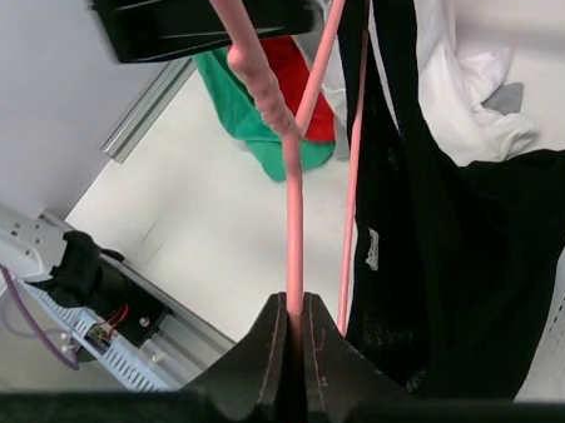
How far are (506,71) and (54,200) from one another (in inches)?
31.07

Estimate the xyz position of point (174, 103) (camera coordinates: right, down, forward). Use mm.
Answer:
(-198, -199, 927)

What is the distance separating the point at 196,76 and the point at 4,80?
31.4 centimetres

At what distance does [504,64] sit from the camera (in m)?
0.638

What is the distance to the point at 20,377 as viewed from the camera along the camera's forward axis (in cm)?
74.3

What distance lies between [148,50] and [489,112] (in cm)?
49.3

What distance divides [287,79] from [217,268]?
0.272m

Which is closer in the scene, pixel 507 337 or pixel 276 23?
pixel 276 23

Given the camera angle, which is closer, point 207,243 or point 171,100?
point 207,243

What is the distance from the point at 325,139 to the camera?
2.186 ft

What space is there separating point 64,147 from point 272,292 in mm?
521

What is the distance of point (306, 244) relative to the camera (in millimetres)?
650

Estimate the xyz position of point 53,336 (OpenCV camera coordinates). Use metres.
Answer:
(-0.356, 0.194, 0.755)

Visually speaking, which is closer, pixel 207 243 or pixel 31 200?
pixel 207 243

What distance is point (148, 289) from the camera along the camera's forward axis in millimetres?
703

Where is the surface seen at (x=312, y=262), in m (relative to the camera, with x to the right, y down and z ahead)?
(0.039, 0.065, 0.619)

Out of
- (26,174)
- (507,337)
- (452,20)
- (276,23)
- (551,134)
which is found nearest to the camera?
(276,23)

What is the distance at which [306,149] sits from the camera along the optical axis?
2.212 ft

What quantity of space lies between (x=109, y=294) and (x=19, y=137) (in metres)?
0.355

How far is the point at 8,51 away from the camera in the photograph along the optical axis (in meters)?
0.786

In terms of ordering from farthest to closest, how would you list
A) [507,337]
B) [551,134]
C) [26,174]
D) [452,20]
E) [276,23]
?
[26,174]
[452,20]
[551,134]
[507,337]
[276,23]

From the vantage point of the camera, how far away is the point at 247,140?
73.4cm

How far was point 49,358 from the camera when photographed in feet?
2.410
